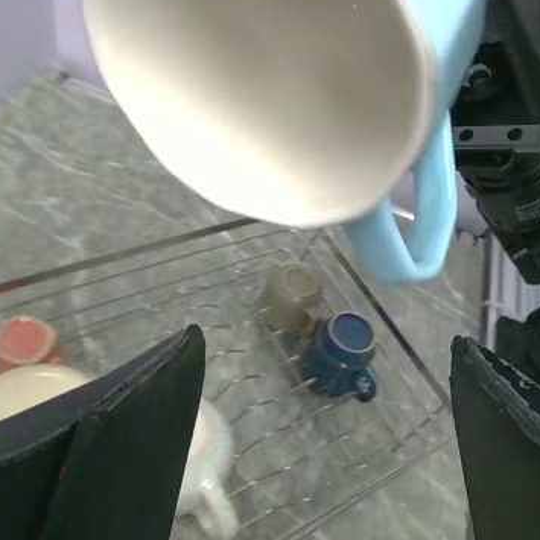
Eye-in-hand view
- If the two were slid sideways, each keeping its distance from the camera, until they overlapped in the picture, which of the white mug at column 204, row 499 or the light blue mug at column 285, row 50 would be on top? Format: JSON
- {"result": "the light blue mug"}
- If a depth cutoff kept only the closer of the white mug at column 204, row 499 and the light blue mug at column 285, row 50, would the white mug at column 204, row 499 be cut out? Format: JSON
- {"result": "yes"}
